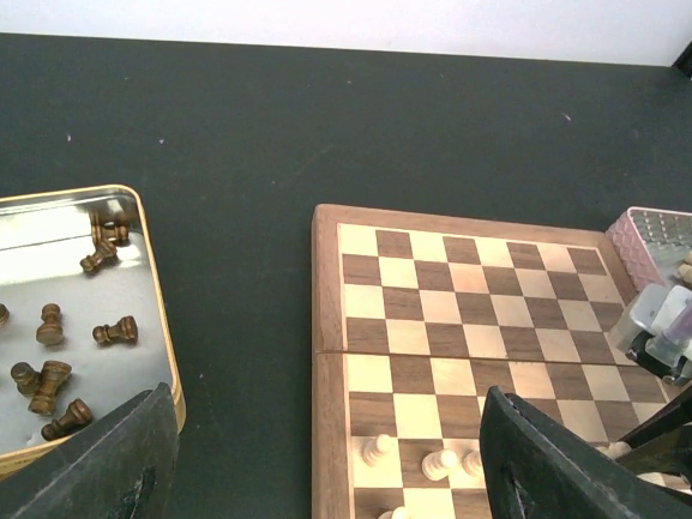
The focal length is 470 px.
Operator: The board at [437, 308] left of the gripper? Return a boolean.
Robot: False
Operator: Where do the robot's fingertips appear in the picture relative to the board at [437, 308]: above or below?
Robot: Below
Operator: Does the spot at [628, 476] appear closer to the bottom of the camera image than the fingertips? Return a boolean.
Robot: True
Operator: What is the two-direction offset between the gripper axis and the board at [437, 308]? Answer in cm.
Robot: right 8.1 / down 12.5
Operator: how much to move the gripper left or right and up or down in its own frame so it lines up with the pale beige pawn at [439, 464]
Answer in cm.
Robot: right 6.2 / down 15.7
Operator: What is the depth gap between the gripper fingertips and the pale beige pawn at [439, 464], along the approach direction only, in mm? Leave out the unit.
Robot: 122
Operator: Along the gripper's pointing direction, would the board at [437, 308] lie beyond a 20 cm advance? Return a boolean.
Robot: True
